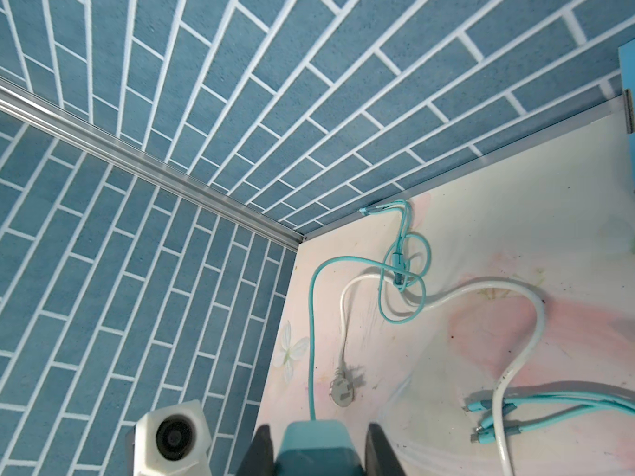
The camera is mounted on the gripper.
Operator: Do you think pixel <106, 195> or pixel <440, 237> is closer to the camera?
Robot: Pixel <440, 237>.
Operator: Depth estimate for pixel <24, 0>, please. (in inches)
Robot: 14.1 inches.
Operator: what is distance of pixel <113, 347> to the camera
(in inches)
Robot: 19.9 inches.
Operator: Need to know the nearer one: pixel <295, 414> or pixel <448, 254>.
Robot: Pixel <448, 254>.
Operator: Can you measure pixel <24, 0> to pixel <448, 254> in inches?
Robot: 21.3 inches.
